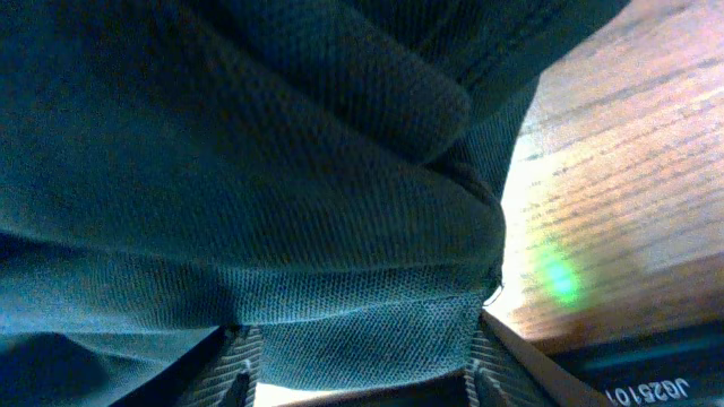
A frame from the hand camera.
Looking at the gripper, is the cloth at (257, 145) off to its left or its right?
left
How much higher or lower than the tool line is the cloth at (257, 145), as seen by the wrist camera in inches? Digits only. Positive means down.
-2.0
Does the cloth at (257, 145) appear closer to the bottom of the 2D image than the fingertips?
no
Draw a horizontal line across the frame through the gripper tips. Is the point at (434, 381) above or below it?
below
